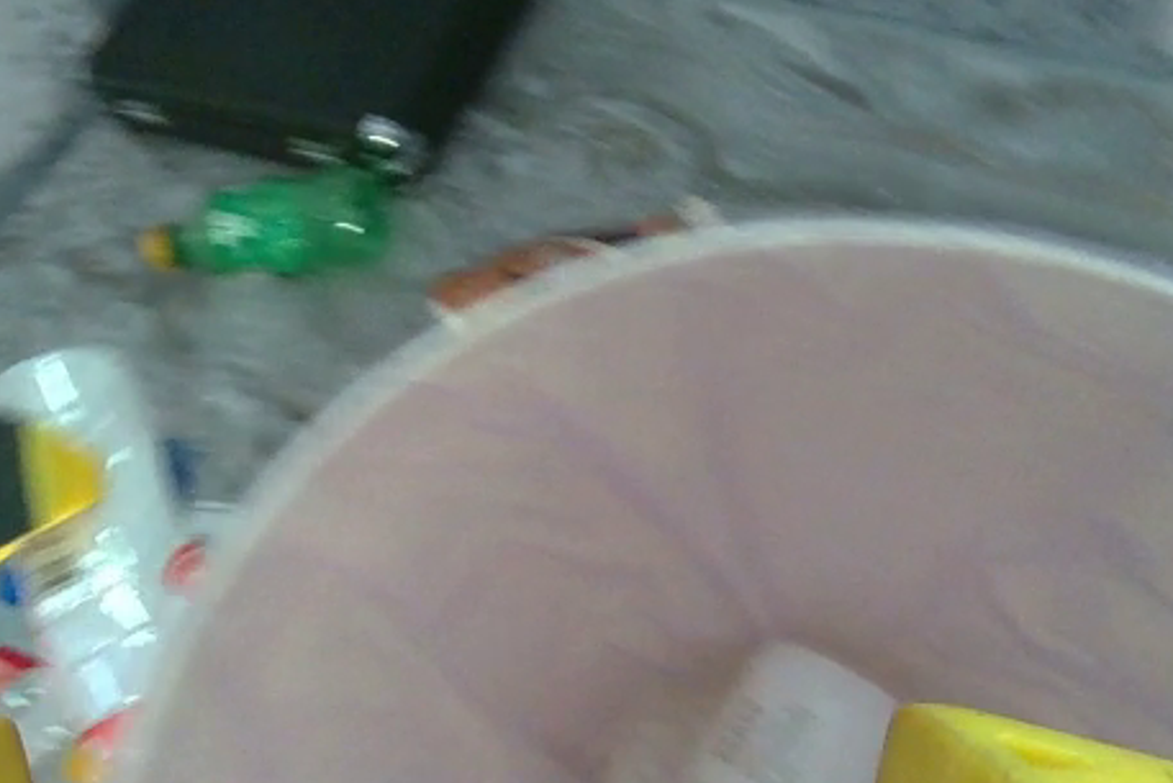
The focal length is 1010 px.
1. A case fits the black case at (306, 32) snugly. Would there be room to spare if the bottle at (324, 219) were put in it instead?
yes
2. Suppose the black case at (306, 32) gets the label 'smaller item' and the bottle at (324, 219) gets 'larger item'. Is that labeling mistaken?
yes
